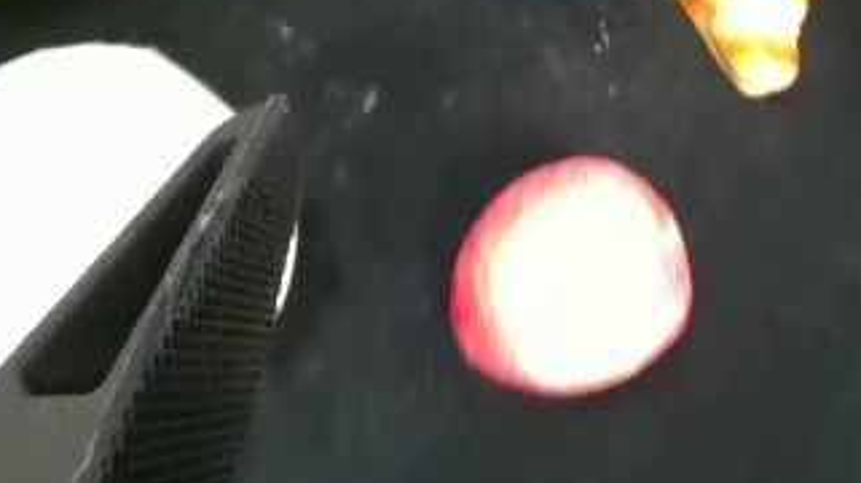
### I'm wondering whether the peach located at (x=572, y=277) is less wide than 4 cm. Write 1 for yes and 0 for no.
0

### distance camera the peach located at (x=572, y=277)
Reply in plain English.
The peach located at (x=572, y=277) is at a depth of 9.2 in.

